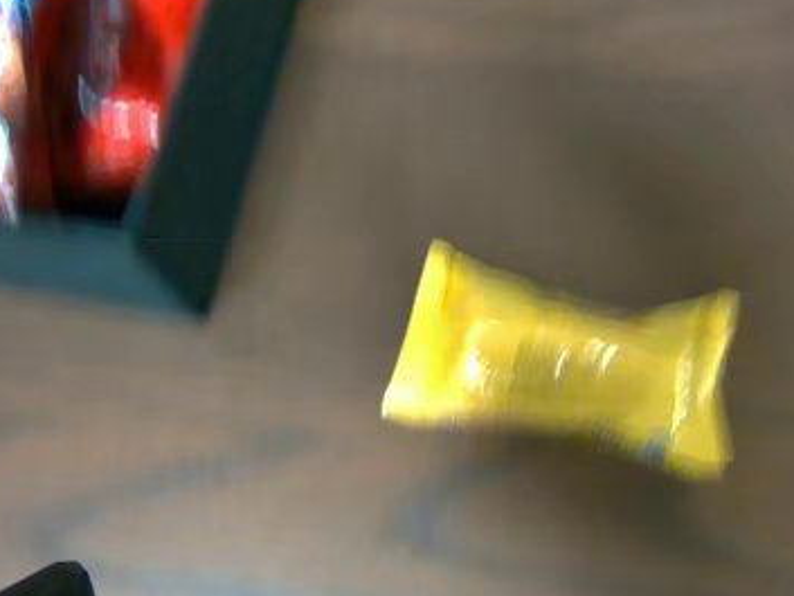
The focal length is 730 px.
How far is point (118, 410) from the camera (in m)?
0.287
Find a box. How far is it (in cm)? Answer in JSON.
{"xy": [145, 262], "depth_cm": 23.4}
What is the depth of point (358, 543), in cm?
27.6
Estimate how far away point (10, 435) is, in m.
0.283
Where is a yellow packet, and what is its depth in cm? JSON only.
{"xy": [520, 360], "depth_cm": 27.1}
